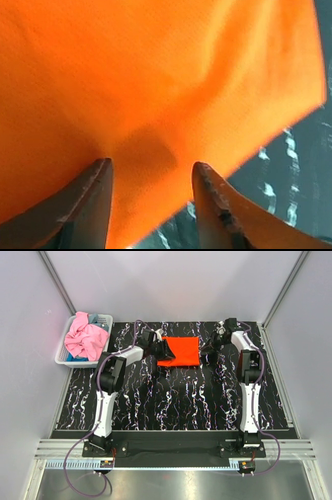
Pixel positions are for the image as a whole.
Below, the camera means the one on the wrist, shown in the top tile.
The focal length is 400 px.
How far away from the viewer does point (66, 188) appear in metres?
0.109

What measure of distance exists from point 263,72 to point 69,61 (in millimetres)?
110

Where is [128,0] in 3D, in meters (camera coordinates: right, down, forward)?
(-0.014, -0.047, 0.148)

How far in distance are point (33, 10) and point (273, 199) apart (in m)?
0.232

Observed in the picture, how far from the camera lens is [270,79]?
21.4cm

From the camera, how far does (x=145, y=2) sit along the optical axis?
0.501 ft

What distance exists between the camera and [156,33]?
158 mm

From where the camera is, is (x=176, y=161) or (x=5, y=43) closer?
(x=5, y=43)

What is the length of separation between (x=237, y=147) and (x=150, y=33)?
0.083 meters

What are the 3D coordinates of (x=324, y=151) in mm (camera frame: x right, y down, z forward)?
(142, 24, 357)

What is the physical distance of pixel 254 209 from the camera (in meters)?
0.098

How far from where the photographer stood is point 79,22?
0.139 m

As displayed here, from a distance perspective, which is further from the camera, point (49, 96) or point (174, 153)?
point (174, 153)

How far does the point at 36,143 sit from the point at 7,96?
0.020m

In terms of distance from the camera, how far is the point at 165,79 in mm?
167

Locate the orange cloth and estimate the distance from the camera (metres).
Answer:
(64,5), 0.134 metres

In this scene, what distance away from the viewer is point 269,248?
0.230 ft

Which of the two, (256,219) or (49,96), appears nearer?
(256,219)
